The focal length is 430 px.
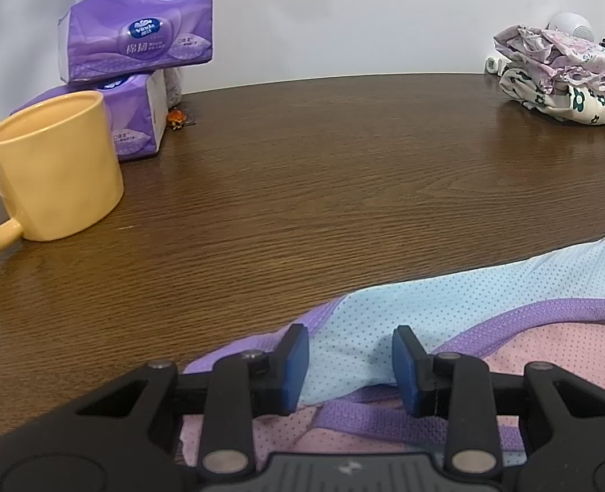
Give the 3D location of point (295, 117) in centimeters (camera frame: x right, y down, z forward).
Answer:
(-0.9, -12.7, 40.8)

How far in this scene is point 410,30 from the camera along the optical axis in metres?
0.541

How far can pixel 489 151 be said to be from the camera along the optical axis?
1.096 ft

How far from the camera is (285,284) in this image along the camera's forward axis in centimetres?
21.0

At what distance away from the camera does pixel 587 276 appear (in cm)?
19.1

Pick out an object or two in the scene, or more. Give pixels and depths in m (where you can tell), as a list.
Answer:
- yellow mug (50,167): 0.226 m
- light blue mesh garment (550,299)
- brown wooden table (351,167): 0.313 m

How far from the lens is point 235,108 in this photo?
44.7cm

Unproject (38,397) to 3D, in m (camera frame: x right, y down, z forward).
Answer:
(-0.121, 0.068, 0.154)

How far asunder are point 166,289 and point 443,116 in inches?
13.04

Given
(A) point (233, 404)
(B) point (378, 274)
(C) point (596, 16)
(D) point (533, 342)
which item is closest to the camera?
(A) point (233, 404)

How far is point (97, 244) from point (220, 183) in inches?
3.93

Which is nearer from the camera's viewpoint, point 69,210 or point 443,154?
point 69,210

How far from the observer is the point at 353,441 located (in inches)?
5.34

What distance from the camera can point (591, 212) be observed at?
0.252m

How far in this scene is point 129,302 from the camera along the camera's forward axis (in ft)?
0.668

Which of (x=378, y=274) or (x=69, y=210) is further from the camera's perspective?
(x=69, y=210)

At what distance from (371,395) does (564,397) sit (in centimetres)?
8.5

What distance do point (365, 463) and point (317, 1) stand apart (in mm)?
569
